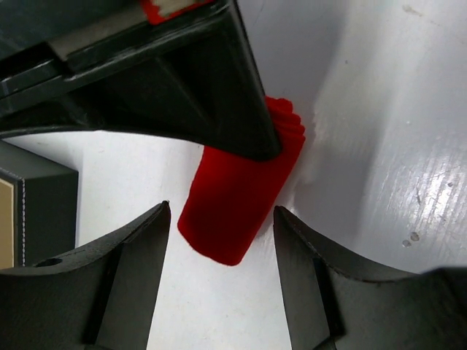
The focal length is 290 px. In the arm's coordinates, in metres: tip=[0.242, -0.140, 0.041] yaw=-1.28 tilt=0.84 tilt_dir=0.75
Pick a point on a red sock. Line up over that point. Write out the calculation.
Red sock: pixel (234, 191)
Spot straight below the gripper: (221, 210)
Gap right in the picture ≈ 0.006 m
Gap up in the picture ≈ 0.011 m
Picture right, in the arm's axes = (cos(yaw), sin(yaw)) = (cos(-1.28), sin(-1.28)) = (0.287, -0.958)
Picture up, in the arm's axes = (-sin(yaw), cos(yaw)) = (0.958, 0.287)
Move = gap right * picture right + gap up * picture up = 0.006 * (0.287, -0.958) + 0.011 * (0.958, 0.287) = (0.012, -0.003) m
Target = tip + move = (0.242, -0.140) + (0.012, -0.003) = (0.254, -0.143) m
Distance to move = sqrt(0.012^2 + (-0.003)^2) = 0.012 m
Lined up to begin with (within 0.02 m)? 0.012 < 0.02, so yes
